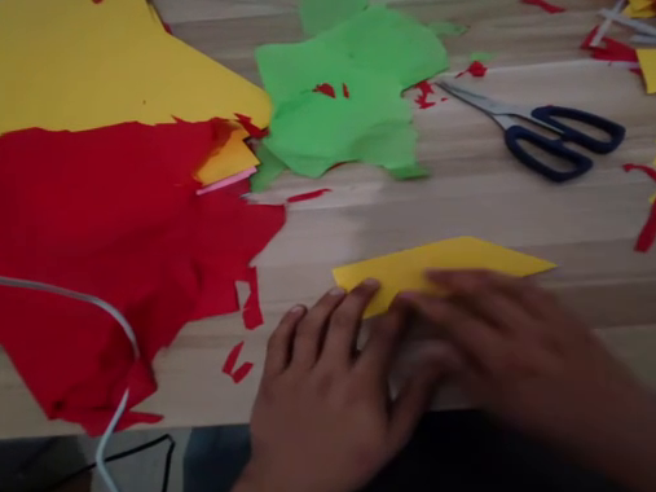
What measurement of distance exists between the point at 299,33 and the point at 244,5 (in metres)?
0.089

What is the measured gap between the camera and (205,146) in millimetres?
350

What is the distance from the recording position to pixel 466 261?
0.964ft

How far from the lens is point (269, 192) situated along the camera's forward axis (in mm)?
335

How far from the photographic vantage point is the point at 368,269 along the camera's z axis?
30.2 cm

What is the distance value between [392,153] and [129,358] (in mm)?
278

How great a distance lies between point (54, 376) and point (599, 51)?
55.7 cm

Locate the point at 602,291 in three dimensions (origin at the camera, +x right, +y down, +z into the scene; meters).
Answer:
(0.190, 0.042, 0.274)

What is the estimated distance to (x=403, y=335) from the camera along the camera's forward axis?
276 mm

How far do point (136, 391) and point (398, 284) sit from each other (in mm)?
203

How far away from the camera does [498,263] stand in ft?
0.954

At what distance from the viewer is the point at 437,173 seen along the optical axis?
0.319 meters

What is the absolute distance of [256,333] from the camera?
0.304 metres

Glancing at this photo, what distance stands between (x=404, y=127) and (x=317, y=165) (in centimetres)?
8.7

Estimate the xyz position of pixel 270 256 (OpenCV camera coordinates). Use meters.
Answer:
(-0.043, 0.009, 0.317)

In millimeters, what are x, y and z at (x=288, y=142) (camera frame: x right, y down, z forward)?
(-33, -117, 332)

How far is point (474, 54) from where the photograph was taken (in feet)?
1.156
